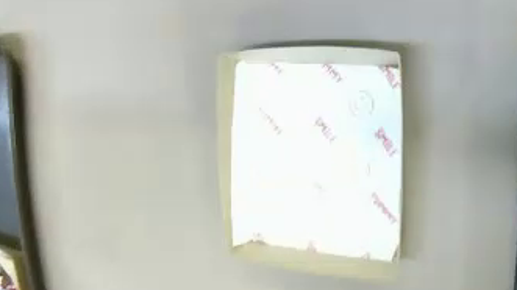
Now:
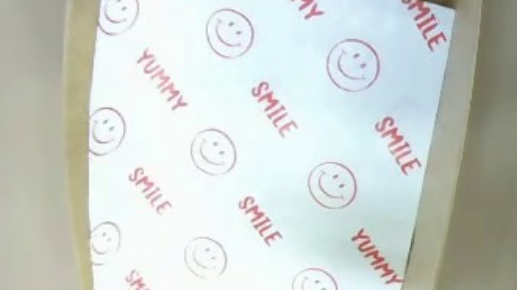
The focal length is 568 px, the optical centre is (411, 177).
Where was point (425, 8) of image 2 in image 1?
[389, 70]
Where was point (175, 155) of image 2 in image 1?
[278, 159]
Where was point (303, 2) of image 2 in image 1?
[334, 74]
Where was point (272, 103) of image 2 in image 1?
[324, 127]
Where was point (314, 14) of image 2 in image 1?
[340, 80]
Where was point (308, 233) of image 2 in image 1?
[348, 196]
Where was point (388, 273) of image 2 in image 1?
[390, 217]
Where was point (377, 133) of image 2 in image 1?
[376, 137]
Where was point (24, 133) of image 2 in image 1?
[192, 157]
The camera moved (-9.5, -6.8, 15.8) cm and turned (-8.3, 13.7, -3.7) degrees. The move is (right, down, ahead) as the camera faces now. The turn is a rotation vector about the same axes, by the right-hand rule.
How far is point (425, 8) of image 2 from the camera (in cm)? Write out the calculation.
Match in image 1: (389, 70)
Lens distortion: too large to triangulate
Estimated depth ≈ 17.4 cm
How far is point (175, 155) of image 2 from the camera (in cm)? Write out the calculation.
Match in image 1: (278, 159)
Lens distortion: too large to triangulate
Estimated depth ≈ 19.9 cm
